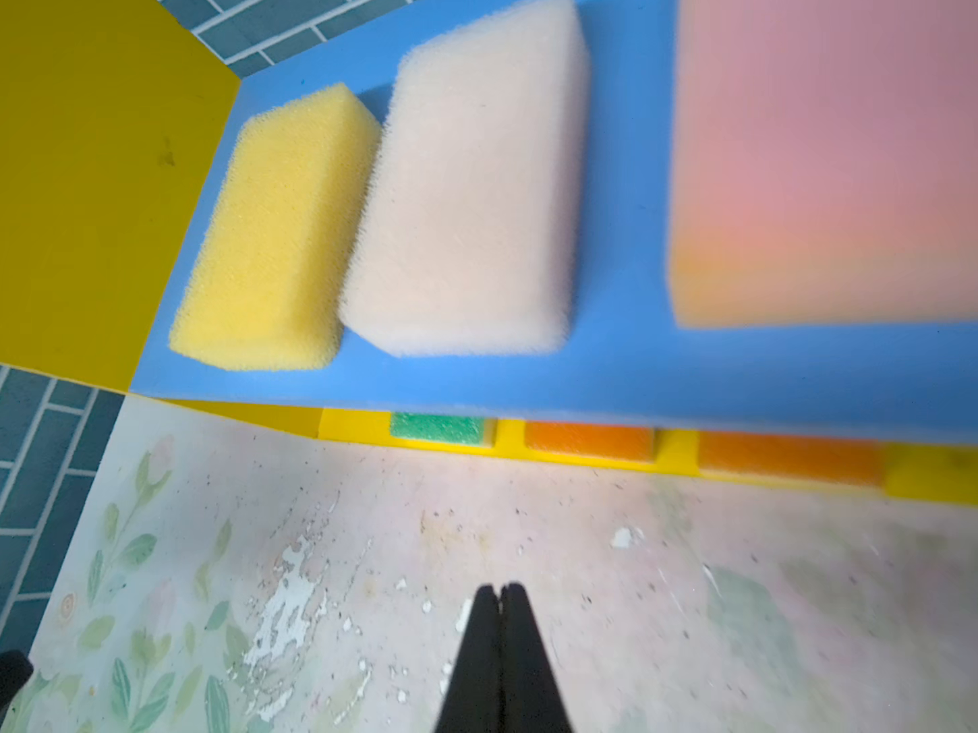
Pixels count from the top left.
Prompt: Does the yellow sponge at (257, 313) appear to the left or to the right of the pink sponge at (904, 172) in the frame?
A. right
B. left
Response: B. left

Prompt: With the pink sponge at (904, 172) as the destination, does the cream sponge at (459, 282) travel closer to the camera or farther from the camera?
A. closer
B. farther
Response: A. closer

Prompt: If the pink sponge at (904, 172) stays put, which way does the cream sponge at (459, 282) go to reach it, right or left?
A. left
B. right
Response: B. right

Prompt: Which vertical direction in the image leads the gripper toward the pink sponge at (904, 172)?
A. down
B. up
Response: B. up

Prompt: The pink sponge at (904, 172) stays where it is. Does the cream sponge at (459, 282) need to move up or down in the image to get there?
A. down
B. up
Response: B. up

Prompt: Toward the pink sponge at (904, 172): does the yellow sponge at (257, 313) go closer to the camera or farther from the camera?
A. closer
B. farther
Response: A. closer

